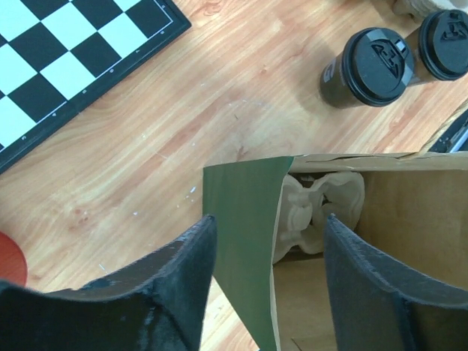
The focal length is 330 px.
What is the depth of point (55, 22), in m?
0.32
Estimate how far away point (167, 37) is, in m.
0.36
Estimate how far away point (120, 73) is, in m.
0.34
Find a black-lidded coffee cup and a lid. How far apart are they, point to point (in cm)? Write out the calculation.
Black-lidded coffee cup: at (365, 78), depth ≈ 35.7 cm
Lid: at (448, 41), depth ≈ 40.5 cm
Gap across the image ≈ 13.5 cm
Depth gap = 40.5 − 35.7 = 4.8 cm
Distance = √(gap across the image² + depth gap²) = √(13.5² + 4.8²) = 14.3 cm
